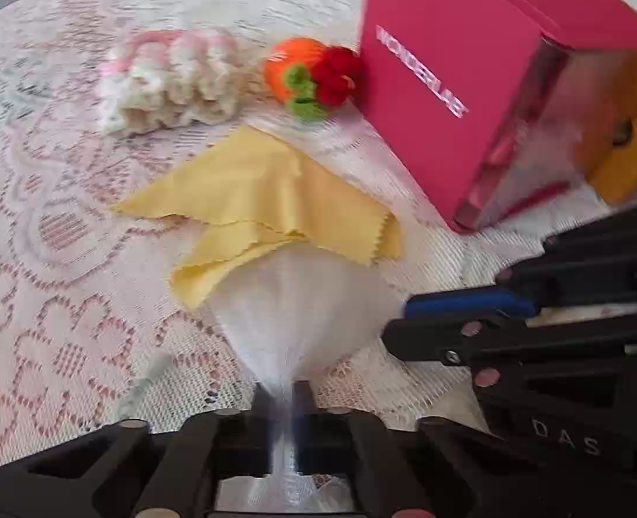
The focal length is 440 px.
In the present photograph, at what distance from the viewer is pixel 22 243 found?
189 millimetres

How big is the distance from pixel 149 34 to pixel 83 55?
0.245 feet

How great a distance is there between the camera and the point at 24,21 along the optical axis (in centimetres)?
31.0

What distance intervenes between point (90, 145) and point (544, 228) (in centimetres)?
26.3

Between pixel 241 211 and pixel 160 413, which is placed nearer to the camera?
pixel 160 413

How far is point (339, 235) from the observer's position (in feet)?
0.619

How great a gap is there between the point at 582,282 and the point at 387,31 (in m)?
0.145

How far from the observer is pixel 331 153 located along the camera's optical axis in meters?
0.231

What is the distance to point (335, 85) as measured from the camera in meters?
0.222

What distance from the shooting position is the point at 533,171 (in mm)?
189

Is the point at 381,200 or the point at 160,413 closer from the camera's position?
the point at 160,413

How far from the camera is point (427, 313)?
163 mm

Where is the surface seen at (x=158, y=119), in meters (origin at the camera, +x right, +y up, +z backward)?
(-0.087, 0.079, -0.223)

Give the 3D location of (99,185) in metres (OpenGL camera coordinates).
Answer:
(-0.116, 0.041, -0.210)

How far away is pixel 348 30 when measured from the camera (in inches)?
11.79

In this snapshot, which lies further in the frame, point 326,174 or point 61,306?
point 326,174

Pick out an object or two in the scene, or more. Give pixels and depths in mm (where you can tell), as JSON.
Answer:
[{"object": "yellow cloth", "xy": [268, 203], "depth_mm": 195}, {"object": "white mesh bag", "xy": [301, 301]}]

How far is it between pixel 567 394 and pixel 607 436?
0.070 feet
